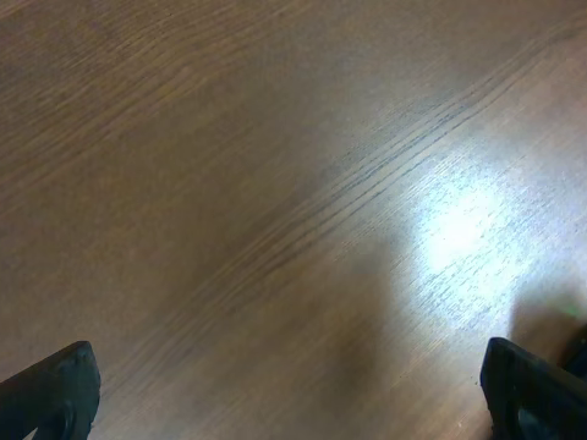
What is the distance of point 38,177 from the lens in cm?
28.3

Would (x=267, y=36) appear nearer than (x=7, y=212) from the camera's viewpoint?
No

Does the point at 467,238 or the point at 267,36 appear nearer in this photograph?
the point at 267,36

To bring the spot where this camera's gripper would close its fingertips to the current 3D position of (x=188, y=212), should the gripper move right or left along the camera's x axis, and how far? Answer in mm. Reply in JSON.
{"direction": "left", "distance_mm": 83}

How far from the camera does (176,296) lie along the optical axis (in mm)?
321

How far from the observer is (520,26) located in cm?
40.8

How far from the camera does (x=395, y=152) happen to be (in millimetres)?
373

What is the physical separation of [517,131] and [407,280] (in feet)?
0.658

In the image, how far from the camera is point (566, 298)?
465 mm

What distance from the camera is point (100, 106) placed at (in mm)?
292

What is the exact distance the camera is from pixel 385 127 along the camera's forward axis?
0.368 meters

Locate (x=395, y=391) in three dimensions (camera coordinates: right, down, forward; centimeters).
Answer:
(10.3, 17.4, 39.9)

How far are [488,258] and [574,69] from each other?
9.20 inches

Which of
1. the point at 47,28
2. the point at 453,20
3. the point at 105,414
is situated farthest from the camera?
the point at 453,20

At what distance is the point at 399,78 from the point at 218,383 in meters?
0.317

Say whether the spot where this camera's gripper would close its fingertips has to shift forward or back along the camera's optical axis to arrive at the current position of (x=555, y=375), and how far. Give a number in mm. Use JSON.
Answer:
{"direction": "back", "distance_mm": 23}

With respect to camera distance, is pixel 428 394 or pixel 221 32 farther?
pixel 428 394

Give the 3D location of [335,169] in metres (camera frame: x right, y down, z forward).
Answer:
(0.038, -0.045, 0.356)

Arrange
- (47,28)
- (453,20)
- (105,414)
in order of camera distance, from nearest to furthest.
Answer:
(47,28), (105,414), (453,20)

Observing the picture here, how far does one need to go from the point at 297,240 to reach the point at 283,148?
80 millimetres

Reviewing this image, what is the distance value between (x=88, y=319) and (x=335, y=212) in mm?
219

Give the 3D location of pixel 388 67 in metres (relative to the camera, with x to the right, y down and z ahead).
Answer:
(0.087, -0.140, 0.363)

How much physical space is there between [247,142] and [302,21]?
4.48 inches

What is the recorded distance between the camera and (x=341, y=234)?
0.363 m

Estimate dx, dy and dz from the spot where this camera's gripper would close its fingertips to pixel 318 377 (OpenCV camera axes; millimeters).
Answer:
(24, 113, 274)

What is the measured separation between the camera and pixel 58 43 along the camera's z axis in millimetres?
280

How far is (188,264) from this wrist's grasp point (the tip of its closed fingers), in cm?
24.2
